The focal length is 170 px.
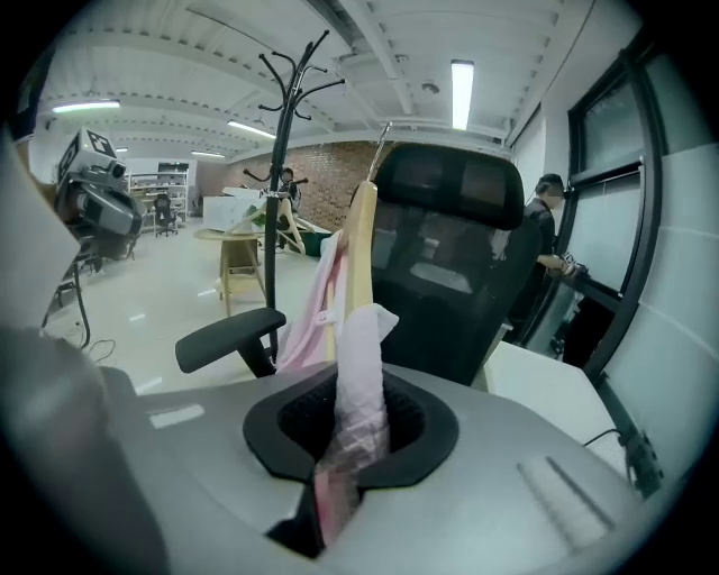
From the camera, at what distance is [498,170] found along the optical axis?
0.860 ft

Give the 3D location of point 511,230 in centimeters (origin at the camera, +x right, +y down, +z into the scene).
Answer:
(34.7, -11.6, 29.7)

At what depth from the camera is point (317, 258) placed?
10.493 ft

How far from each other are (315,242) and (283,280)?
125.9 centimetres

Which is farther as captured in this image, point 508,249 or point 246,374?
point 246,374

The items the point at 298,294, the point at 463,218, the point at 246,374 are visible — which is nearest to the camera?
the point at 463,218

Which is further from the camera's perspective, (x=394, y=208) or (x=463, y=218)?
(x=394, y=208)

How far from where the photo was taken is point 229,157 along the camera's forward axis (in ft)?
15.601

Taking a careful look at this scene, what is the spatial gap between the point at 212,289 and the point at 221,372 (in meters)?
1.245

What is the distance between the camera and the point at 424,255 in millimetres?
410

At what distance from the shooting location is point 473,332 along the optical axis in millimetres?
353

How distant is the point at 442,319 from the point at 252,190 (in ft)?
6.900

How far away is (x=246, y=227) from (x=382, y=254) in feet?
3.418

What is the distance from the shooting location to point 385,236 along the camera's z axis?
0.452 m

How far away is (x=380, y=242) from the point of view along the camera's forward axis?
1.508 feet

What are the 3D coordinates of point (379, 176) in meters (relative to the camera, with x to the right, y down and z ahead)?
(0.051, -0.262, 0.381)

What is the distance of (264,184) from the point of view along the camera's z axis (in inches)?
166.26

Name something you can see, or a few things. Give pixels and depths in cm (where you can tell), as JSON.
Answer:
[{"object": "black chair", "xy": [449, 270], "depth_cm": 38.2}, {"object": "coat rack", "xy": [274, 202], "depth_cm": 61.0}, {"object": "pink shirt", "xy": [363, 370]}]
